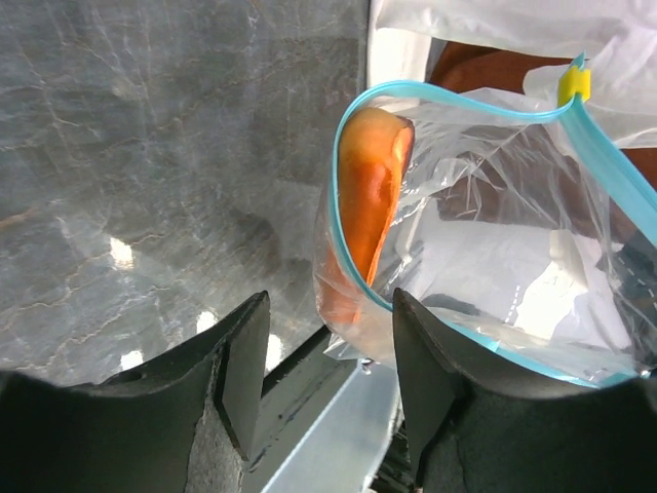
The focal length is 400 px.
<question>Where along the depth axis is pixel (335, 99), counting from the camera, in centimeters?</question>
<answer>Approximately 36.9 cm</answer>
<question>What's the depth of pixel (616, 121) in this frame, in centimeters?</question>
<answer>Approximately 31.4 cm</answer>
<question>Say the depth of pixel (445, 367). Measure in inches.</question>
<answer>Approximately 3.1 in</answer>
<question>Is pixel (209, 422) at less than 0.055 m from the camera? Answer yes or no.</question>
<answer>No</answer>
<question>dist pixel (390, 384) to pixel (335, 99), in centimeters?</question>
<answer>Approximately 71.7 cm</answer>
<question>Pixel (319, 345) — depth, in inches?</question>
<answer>Approximately 18.4 in</answer>
